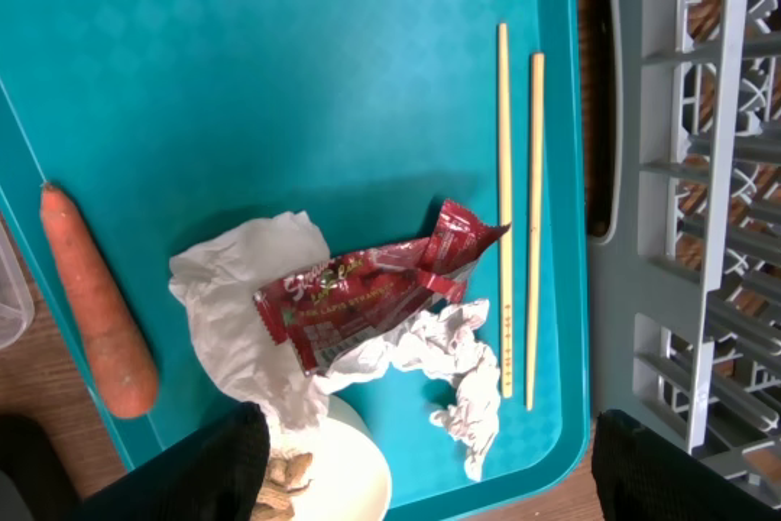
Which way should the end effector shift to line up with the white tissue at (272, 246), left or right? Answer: left
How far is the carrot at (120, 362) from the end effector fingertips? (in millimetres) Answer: 224 millimetres
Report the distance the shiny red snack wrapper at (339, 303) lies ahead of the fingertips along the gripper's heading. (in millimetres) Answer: 147 millimetres
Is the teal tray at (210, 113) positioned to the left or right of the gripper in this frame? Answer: left
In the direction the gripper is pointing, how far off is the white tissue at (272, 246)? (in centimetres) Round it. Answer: 16 centimetres
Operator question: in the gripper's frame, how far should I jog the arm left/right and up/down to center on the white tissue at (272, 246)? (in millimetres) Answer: left by 87 millimetres, then down by 33 millimetres
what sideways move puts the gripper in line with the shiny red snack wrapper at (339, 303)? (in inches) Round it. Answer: left by 2 inches
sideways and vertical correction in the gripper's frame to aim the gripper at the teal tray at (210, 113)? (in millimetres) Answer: left by 114 millimetres, then up by 35 millimetres
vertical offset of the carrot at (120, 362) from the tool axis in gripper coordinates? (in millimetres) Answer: down by 84 millimetres
